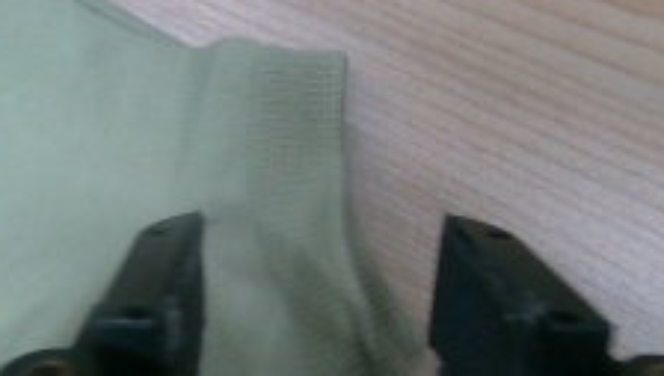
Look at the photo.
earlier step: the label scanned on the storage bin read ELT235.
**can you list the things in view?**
a pale green cloth item with a ribbed edge, a wood-grain surface and two dark gripper fingers.

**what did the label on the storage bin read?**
ELT235

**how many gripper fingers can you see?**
two

**What distance separates the ribbed cuff seen at x=303, y=226 from the camera in millimetres? Digits only.**
112

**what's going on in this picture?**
a close-up, slightly blurry view of a pale green piece of fabric with a ribbed edge lying on a wood-grain surface, with dark gripper fingers in front.

